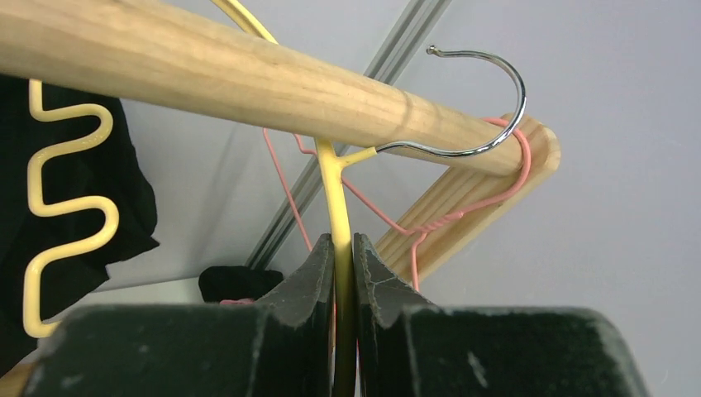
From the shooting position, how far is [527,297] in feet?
1.19

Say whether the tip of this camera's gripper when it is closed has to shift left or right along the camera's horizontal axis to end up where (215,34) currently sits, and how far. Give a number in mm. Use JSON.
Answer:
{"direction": "left", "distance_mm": 37}

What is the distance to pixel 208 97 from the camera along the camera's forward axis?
0.10m

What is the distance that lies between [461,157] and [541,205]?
8.96 inches

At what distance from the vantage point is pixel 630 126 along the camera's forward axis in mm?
302

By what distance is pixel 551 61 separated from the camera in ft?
1.14

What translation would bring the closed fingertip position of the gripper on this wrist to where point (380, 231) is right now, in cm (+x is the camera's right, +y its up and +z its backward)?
(4.7, -2.8, -35.7)

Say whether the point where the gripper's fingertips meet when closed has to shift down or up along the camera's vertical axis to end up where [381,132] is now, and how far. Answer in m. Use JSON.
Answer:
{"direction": "up", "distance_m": 0.043}

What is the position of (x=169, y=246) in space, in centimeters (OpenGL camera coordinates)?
(-29.0, -7.6, -57.4)

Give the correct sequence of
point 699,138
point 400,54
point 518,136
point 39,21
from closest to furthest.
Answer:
point 39,21 < point 518,136 < point 699,138 < point 400,54

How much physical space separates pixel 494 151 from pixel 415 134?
0.204 feet

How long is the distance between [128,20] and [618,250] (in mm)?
374

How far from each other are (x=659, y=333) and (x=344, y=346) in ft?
1.04

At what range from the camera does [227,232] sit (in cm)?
62.1

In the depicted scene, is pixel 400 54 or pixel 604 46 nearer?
pixel 604 46

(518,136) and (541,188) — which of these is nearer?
(518,136)

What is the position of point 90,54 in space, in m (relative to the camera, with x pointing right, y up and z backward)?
(-0.062, 0.035, -0.086)

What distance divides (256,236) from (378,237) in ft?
0.87

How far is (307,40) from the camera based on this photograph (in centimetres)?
41.2

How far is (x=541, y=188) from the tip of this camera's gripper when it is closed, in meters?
0.28

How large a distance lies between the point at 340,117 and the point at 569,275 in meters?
0.31

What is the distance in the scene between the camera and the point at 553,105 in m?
0.34

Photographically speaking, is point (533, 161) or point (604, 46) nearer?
point (533, 161)

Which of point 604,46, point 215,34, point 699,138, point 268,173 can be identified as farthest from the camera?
point 268,173

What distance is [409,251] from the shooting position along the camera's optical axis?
274 millimetres

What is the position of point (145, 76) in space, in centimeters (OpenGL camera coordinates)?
(-5.4, 3.3, -9.4)

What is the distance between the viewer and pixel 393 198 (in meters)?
0.49
